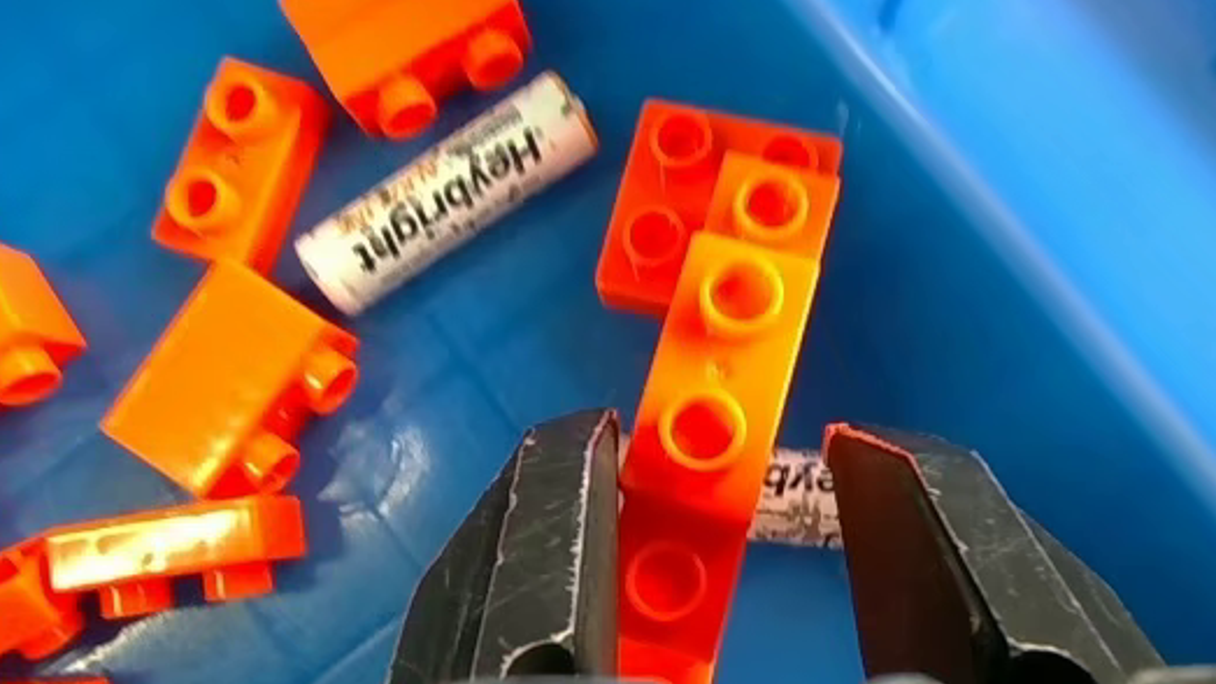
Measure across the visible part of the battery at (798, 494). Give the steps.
True span ≈ 1.4 cm
Edges: (794, 546), (803, 449)
Span in the image = √((803 - 794)² + (546 - 449)²) = 97 px
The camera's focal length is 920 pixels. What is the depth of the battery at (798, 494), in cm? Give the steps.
Depth = focal length · true span / span in the image = 920 · 1.4 / 97 = 13.3 cm
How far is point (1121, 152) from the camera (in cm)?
13.5
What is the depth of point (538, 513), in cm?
7.7
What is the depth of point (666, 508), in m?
0.103
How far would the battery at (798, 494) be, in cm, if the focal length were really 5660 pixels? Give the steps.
Depth = focal length · true span / span in the image = 5660 · 1.4 / 97 = 81.7 cm
